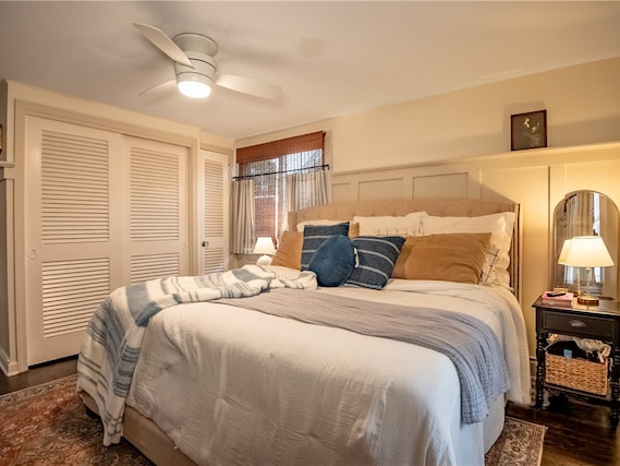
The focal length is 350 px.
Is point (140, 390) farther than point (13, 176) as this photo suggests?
No

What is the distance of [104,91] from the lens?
119 inches

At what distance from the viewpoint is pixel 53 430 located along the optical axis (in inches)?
79.4

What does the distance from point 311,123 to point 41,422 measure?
3.42m

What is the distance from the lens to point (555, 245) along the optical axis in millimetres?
2571

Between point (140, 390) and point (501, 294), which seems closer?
point (140, 390)

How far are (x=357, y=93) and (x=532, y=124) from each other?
1.39m

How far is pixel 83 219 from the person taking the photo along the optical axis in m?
3.24

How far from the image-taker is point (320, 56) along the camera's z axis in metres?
2.41

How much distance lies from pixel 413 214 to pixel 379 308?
57.0 inches

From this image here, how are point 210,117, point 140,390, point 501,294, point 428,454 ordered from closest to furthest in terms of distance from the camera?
point 428,454, point 140,390, point 501,294, point 210,117

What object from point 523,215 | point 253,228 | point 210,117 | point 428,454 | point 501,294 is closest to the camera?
point 428,454

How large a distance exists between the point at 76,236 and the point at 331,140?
266cm

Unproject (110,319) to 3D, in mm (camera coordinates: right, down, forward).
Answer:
(-1105, 477, 1931)

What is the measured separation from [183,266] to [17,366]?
1.69 meters

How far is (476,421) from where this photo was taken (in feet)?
3.70

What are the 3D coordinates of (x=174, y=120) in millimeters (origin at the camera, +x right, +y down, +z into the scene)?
(-1506, -1250, 3892)

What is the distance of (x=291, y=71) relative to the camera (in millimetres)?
2643

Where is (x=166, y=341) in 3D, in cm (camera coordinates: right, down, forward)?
(-65, 49, 159)

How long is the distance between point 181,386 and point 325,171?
276 cm

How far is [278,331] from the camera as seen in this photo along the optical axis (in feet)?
4.45

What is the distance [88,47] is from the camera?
2.27 m

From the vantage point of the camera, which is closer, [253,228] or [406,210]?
[406,210]
